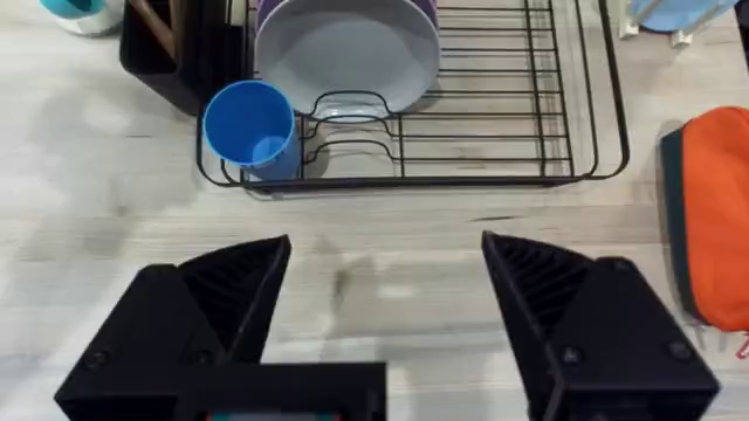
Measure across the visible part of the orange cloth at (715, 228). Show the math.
Real size ≈ 22.1 cm
Edges: (715, 110), (715, 325)
Apparent size = 325 - 110 = 215 px
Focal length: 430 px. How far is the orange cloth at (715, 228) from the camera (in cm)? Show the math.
Distance = focal length · real size / apparent size = 430 · 22.1 / 215 = 44.2 cm
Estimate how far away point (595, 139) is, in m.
0.481
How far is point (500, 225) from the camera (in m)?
0.474
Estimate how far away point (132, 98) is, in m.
0.485
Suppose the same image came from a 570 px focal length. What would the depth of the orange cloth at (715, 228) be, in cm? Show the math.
Distance = focal length · real size / apparent size = 570 · 22.1 / 215 = 58.6 cm
